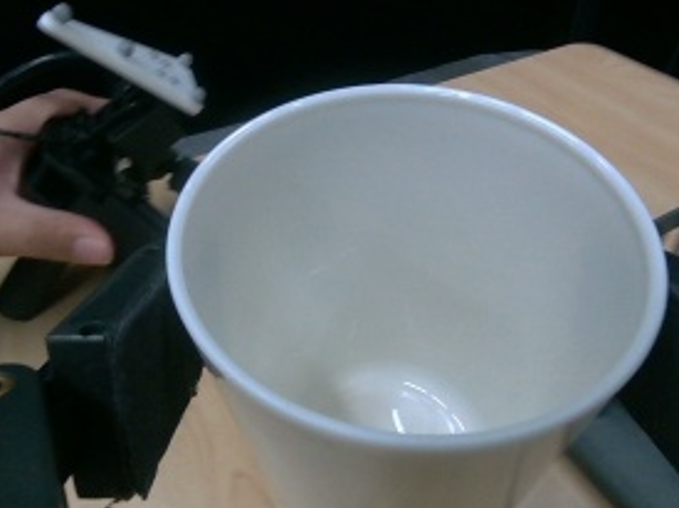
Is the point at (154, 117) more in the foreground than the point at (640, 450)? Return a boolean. false
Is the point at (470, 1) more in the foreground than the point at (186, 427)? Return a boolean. false
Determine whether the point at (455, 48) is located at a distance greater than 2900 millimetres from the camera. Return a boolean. false
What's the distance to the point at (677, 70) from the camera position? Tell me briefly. Estimated at 1324 millimetres.
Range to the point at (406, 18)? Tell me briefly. 1168 millimetres.
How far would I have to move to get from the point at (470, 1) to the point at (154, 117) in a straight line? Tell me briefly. I get 1184 millimetres.
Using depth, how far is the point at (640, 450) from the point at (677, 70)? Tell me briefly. About 1430 millimetres.
